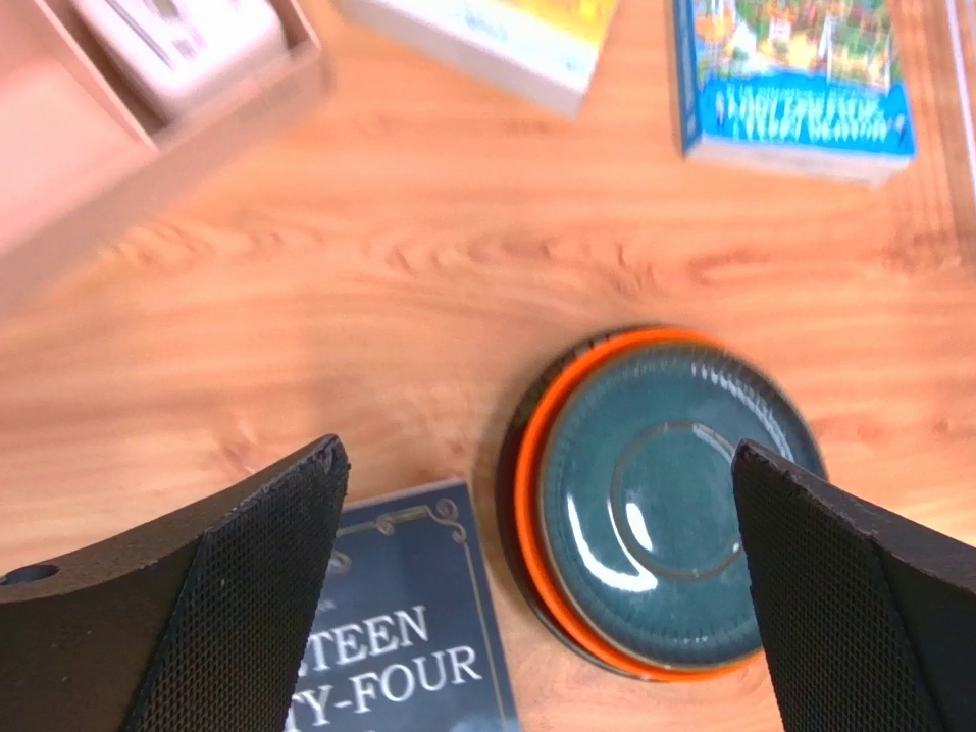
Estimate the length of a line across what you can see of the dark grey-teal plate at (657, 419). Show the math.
Actual size ≈ 13.9 cm
Edges: (615, 647), (726, 352)
Apparent size = √((726 − 615)² + (647 − 352)²) = 315 px
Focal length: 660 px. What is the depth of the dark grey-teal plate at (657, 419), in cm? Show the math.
Distance from the camera = focal length × actual size ÷ apparent size = 660 × 13.9 ÷ 315 = 29.1 cm
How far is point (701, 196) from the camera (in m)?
0.37
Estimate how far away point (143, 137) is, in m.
0.25
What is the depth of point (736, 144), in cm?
35.5
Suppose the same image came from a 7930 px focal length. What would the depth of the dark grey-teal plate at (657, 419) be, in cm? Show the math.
Distance from the camera = focal length × actual size ÷ apparent size = 7930 × 13.9 ÷ 315 = 349.9 cm
